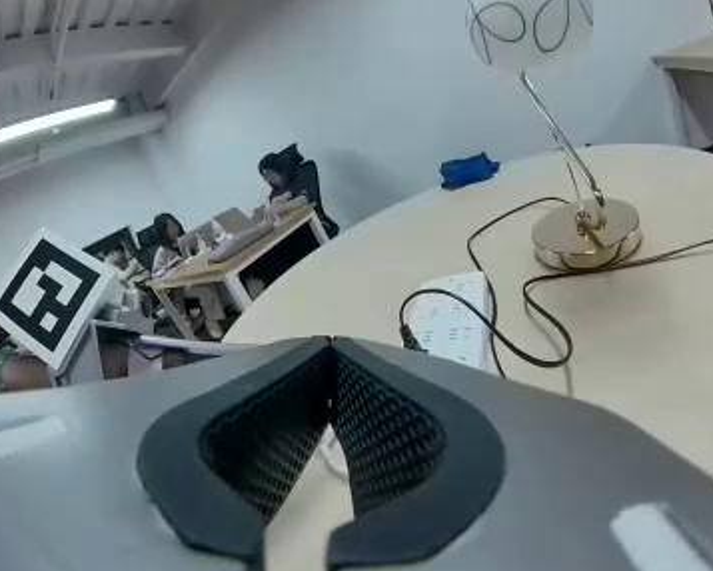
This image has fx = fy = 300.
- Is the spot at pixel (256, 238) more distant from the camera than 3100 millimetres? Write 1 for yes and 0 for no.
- 0
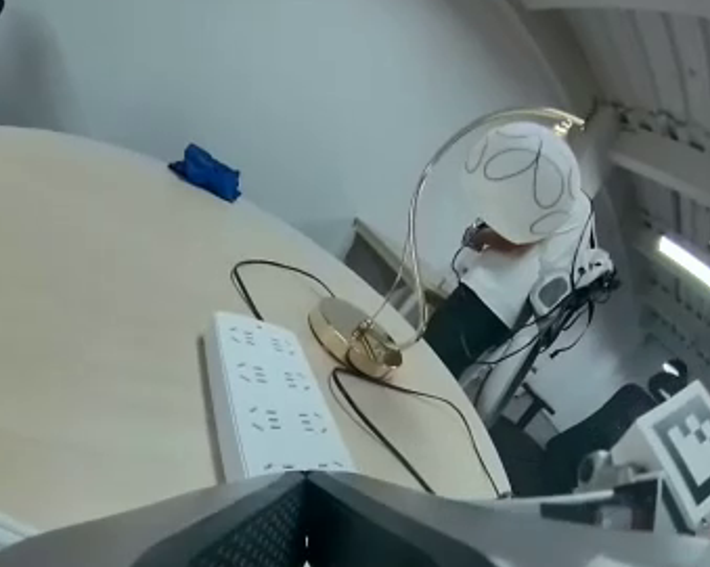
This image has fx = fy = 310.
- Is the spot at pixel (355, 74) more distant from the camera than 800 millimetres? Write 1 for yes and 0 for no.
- 1
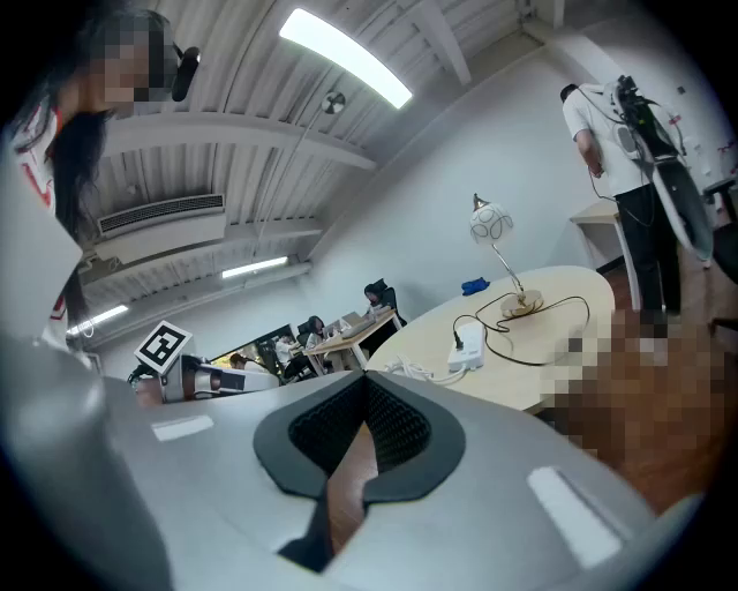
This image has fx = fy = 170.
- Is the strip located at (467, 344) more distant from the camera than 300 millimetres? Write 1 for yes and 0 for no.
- 1
